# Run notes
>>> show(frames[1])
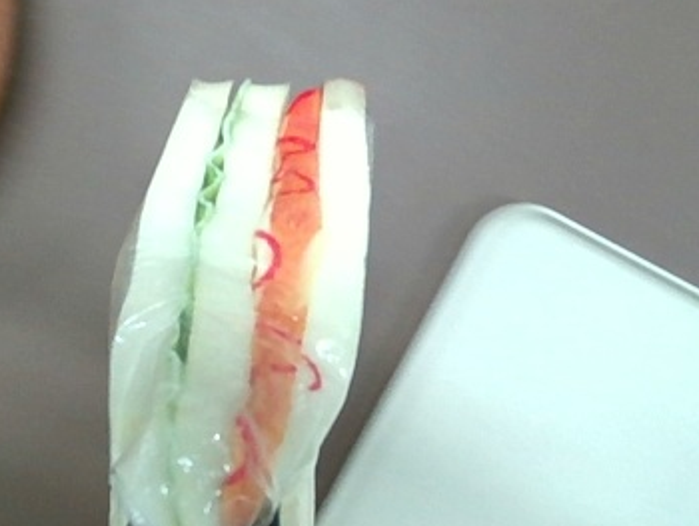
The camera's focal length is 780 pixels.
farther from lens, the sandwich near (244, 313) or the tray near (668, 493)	the tray
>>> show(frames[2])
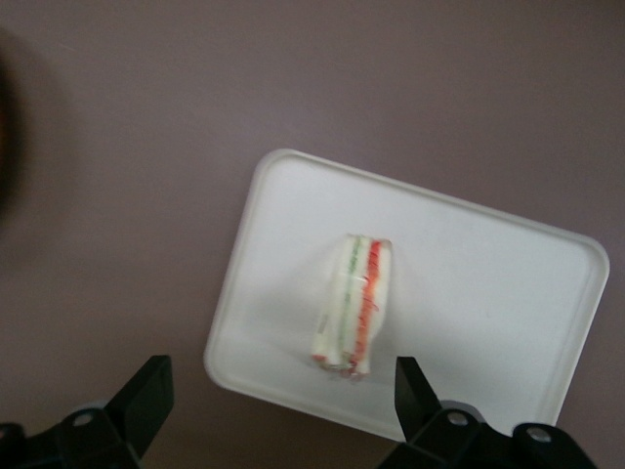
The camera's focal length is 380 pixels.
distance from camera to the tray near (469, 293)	40.1 centimetres
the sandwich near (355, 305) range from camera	36.5 centimetres
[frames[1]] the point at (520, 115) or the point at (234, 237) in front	the point at (234, 237)
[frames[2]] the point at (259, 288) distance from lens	41.1 centimetres
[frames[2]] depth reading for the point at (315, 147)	40.3 centimetres
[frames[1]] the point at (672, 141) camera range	46.6 centimetres
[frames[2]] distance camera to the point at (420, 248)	40.1 centimetres
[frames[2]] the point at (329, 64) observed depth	39.8 centimetres
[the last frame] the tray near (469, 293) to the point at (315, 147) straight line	22.5 centimetres
